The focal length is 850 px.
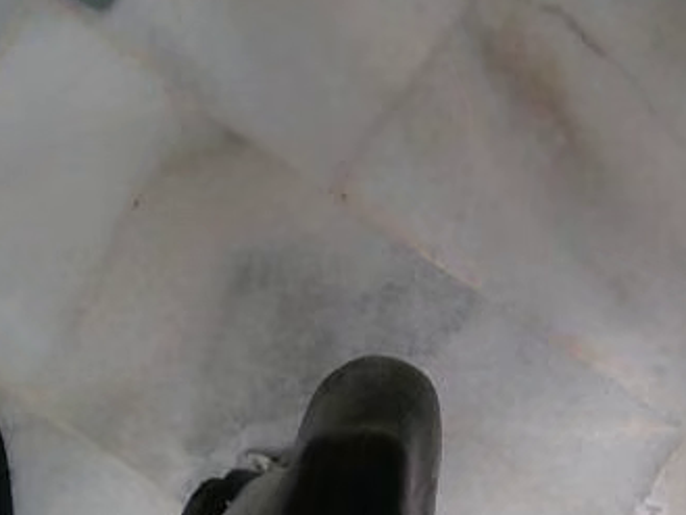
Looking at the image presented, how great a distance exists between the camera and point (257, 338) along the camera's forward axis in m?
0.624

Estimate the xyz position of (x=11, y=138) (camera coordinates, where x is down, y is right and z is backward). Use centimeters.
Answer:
(-8.4, -23.7, -65.4)

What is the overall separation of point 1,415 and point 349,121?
333 mm

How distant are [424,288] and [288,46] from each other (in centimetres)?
20.1

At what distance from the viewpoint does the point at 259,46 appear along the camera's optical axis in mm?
639

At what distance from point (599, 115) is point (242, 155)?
262 mm

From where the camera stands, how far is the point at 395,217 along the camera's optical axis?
24.42 inches

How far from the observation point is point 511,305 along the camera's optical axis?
60.5cm

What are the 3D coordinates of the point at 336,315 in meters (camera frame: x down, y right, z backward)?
(0.043, -0.003, -0.619)

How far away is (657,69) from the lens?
60.5cm

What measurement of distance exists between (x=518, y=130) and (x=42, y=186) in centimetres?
34.9

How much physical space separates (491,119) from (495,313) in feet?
0.465

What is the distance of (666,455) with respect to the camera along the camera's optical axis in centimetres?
58.2

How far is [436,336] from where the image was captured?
1.999 ft

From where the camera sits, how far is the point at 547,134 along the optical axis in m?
0.612

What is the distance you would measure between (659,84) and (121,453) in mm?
477

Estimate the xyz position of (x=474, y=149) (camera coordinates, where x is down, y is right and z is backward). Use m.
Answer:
(-0.079, 0.097, -0.618)

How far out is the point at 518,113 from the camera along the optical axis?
0.616 metres
